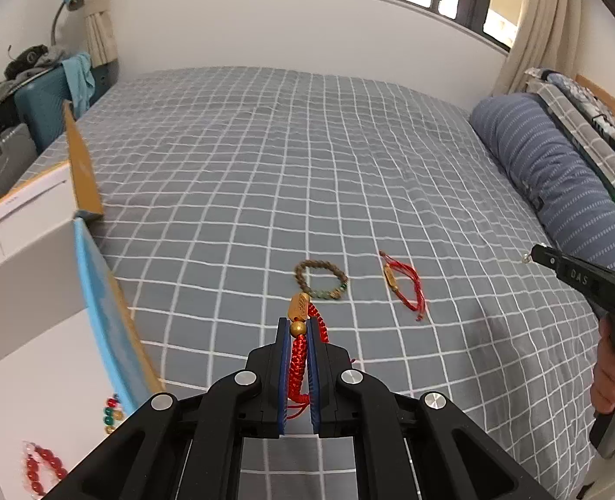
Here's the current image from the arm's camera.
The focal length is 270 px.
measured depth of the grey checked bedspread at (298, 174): 48.2 centimeters
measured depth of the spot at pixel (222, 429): 4.8 centimeters
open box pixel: (103, 309)
